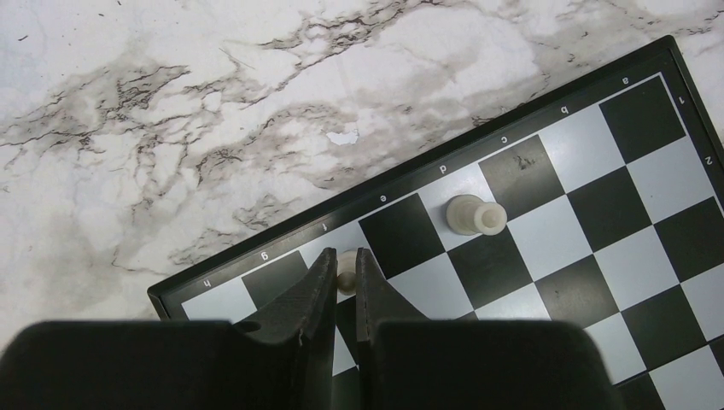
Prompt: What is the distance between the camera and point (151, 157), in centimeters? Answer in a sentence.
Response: Point (151, 157) lies at roughly 19.5 cm from the camera.

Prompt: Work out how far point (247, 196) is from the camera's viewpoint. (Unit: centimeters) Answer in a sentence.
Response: The camera is separated from point (247, 196) by 19.5 cm.

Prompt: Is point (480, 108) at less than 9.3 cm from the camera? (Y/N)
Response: N.

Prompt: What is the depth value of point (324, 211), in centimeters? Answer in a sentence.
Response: Point (324, 211) lies at roughly 17.8 cm from the camera.

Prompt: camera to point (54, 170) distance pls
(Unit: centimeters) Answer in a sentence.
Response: Point (54, 170) lies at roughly 19.6 cm from the camera.

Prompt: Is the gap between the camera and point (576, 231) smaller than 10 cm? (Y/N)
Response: N.

